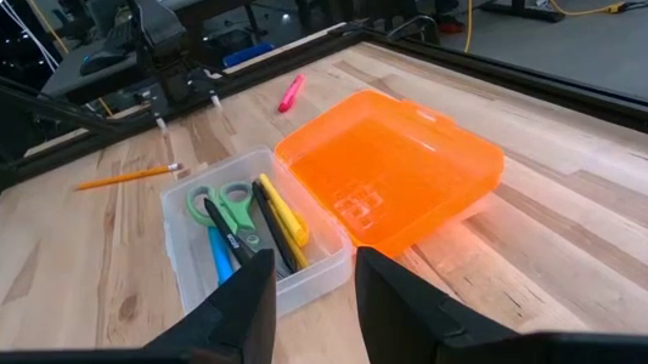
to line up with the gripper, the blue pen at x=221, y=256 should go in the frame to the right.
Best lateral move for the gripper to clear the scissors at x=235, y=209: right.
In this picture, the yellow pen at x=294, y=223 is positioned, with respect to the lid at x=394, y=169, to the left.
